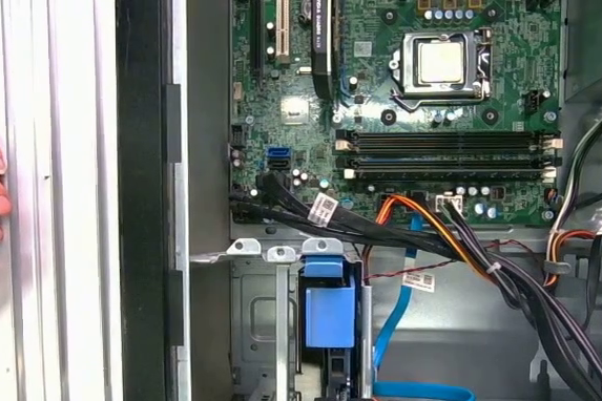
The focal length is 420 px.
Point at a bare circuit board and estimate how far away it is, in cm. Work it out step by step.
Position in the image: (365, 100)
Edge pixels: (231, 110), (558, 112)
Size in pixels = √((558 − 231)² + (112 − 110)²) = 327 px
Physical size ≈ 24.5 cm
Depth = focal length × physical size ÷ size in pixels = 420 × 24.5 ÷ 327 = 31.5 cm
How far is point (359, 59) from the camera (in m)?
0.314
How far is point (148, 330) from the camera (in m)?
0.170
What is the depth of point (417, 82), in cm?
30.7
